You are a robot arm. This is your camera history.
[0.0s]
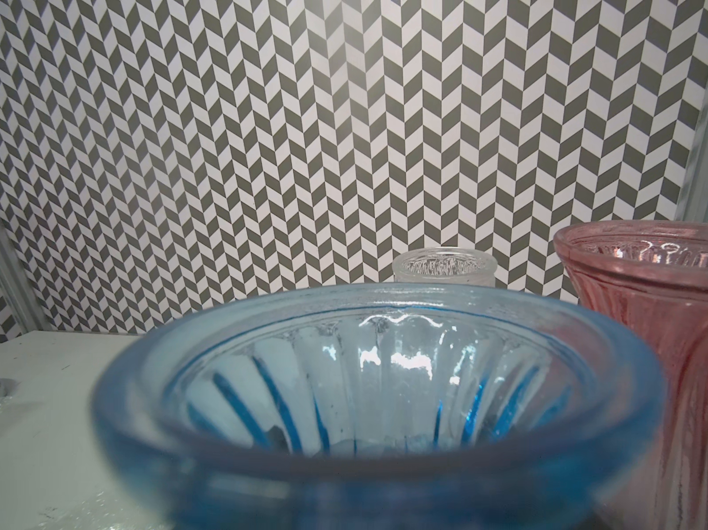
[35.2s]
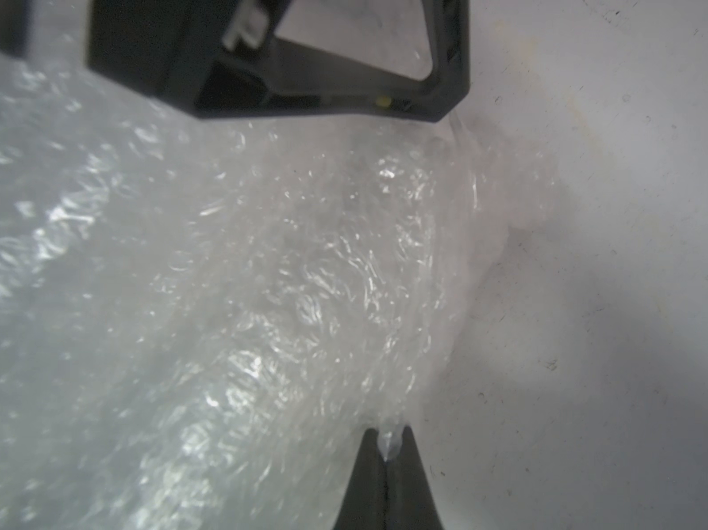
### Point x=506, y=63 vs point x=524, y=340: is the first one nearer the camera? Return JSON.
{"estimate": false}

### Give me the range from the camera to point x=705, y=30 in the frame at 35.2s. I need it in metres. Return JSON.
{"estimate_m": 0.165}

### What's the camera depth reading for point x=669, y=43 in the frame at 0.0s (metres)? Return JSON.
{"estimate_m": 0.332}

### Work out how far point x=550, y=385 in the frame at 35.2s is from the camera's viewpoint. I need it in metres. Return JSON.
{"estimate_m": 0.137}

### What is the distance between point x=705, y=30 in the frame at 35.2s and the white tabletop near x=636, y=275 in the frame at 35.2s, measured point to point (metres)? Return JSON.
{"estimate_m": 0.141}

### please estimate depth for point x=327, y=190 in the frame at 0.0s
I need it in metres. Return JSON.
{"estimate_m": 0.445}

